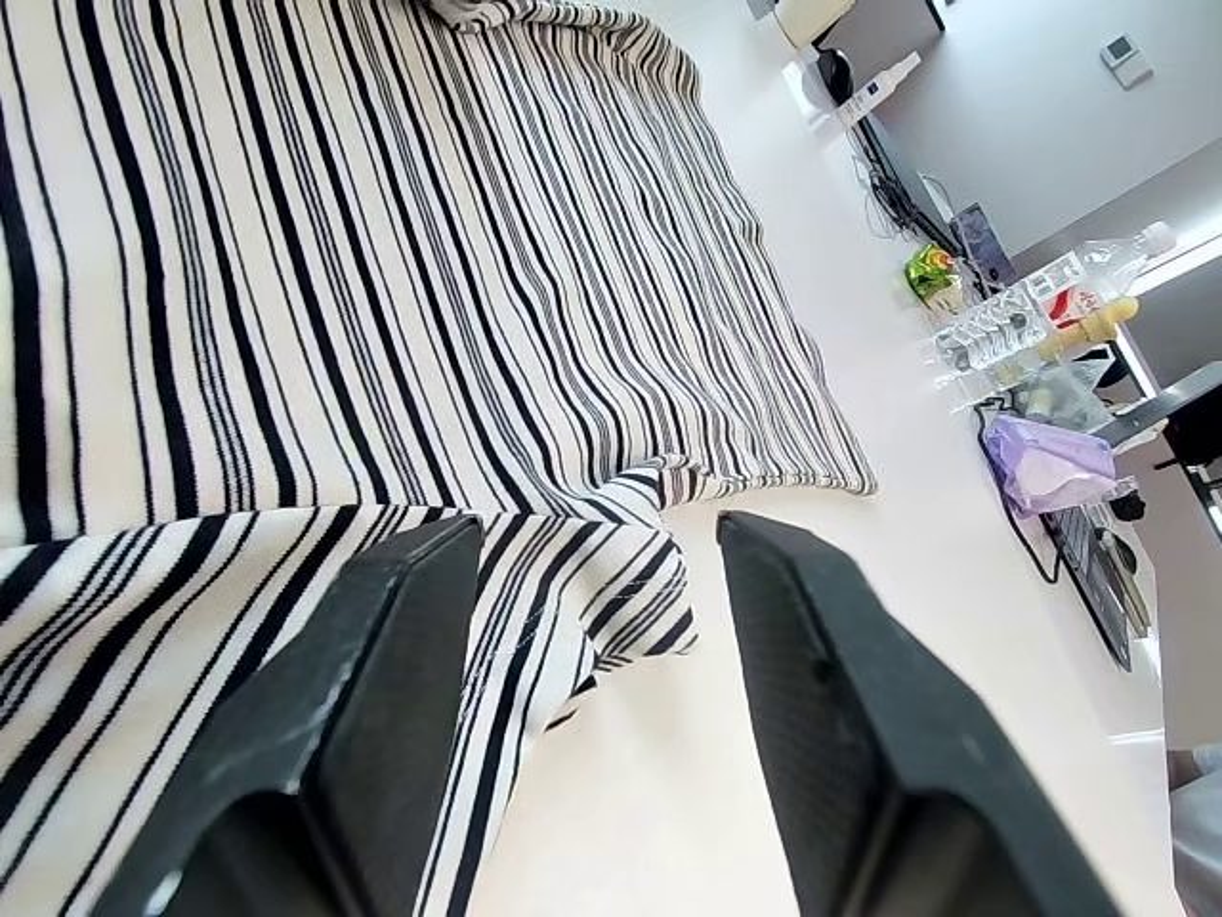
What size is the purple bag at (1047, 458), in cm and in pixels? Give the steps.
True size ≈ 11.7 cm
Endpoints: (998, 468), (1108, 446)
Apparent size = √((1108 - 998)² + (468 - 446)²) = 112 px
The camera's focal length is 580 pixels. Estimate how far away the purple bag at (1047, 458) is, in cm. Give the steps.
Depth = focal length · true size / apparent size = 580 · 11.7 / 112 = 60.6 cm
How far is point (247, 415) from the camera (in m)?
0.119
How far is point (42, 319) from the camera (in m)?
0.101
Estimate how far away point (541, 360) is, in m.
0.188
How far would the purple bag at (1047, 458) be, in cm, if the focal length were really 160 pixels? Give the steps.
Depth = focal length · true size / apparent size = 160 · 11.7 / 112 = 16.7 cm
